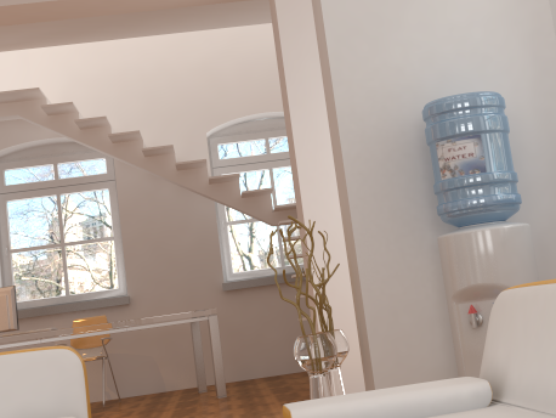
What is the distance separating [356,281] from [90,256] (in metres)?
8.68

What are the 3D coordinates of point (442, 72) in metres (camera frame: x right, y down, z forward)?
(0.79, -0.65, 5.10)

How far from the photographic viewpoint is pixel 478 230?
180 inches

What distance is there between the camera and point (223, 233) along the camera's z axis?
11.7m

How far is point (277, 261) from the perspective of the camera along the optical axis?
531 inches

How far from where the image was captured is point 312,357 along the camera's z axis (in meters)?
4.91

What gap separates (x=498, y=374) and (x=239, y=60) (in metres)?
8.92

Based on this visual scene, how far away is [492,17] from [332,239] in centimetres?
267

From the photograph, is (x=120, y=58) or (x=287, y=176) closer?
(x=120, y=58)

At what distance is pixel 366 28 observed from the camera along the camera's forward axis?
16.7 ft

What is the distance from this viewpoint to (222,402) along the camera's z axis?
8.79 m

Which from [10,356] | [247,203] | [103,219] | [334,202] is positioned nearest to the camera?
[10,356]

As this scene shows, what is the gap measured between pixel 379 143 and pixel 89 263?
8.81 metres

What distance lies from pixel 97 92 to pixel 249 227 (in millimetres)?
2963

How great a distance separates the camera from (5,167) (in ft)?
38.2

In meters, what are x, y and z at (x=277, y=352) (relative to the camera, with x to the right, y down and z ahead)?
(0.00, 1.47, 11.29)

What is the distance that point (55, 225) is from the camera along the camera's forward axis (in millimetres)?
13381

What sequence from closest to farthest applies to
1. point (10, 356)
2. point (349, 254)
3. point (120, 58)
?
point (10, 356) < point (349, 254) < point (120, 58)

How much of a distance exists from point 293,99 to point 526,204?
2.80 meters

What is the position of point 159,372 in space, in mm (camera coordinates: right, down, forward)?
(-1198, 1648, 11207)

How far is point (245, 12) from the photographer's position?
32.5 feet

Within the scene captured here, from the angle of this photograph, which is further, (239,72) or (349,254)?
(239,72)

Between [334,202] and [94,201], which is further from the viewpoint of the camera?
[94,201]
